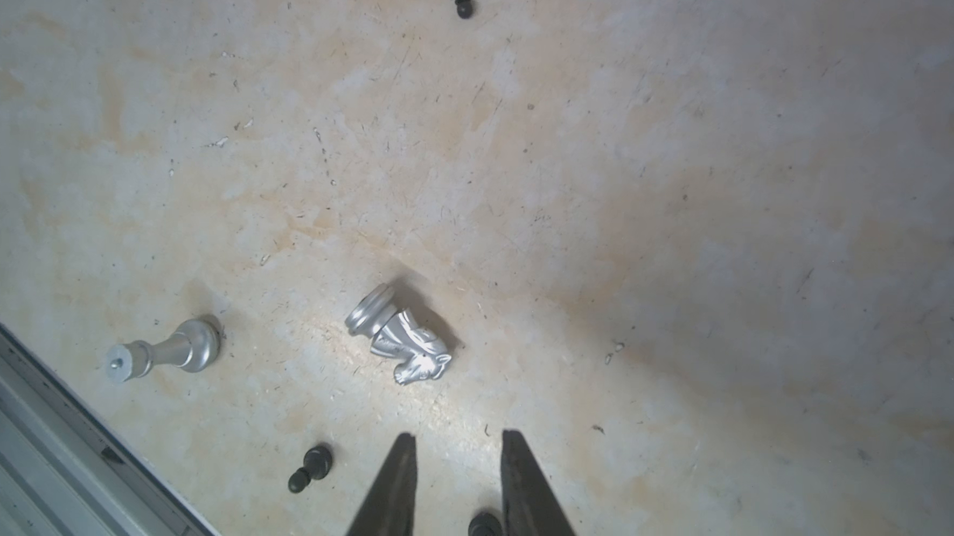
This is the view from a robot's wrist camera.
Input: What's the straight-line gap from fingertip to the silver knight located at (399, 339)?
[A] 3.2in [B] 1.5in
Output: A
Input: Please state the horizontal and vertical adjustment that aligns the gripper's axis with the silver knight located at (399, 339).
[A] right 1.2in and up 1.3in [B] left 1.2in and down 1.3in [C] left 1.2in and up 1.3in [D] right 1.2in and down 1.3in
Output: B
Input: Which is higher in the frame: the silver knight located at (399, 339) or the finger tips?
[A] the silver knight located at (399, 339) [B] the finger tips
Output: A
